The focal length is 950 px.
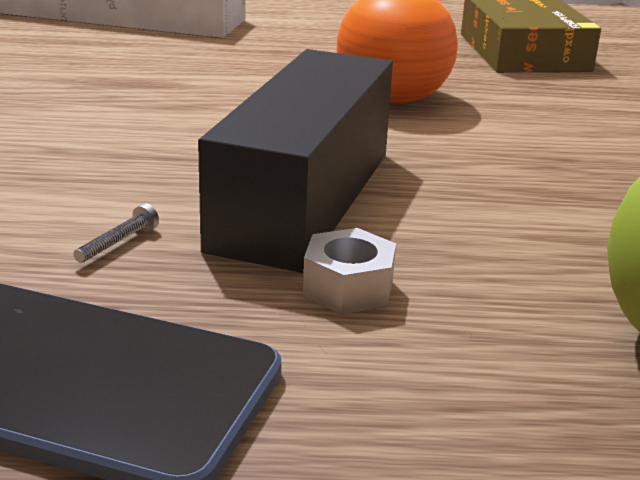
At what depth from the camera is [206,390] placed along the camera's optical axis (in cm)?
29.1

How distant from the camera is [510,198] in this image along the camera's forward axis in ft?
1.44

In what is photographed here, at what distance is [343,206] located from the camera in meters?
0.41

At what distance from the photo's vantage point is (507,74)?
0.60m

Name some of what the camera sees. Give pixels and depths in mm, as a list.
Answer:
- nut [346,279]: 339 mm
- block [293,158]: 350 mm

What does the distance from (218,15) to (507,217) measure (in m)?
0.30

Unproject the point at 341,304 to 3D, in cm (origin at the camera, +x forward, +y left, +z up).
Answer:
(34.4, -0.8, -2.3)

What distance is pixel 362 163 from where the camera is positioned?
0.43m

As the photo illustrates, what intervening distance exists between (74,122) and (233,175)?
0.17m

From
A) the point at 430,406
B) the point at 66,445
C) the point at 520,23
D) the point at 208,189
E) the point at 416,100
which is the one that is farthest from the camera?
the point at 520,23

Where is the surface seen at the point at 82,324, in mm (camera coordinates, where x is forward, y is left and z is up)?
(320, 80, -28)

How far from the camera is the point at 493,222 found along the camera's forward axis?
0.42 m

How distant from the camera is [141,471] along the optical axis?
0.26m

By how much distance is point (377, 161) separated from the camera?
0.46 meters

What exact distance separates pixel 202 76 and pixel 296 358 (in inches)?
11.62

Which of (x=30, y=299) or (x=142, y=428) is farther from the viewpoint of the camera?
(x=30, y=299)

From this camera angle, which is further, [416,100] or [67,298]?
[416,100]

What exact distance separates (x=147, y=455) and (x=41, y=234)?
157 millimetres
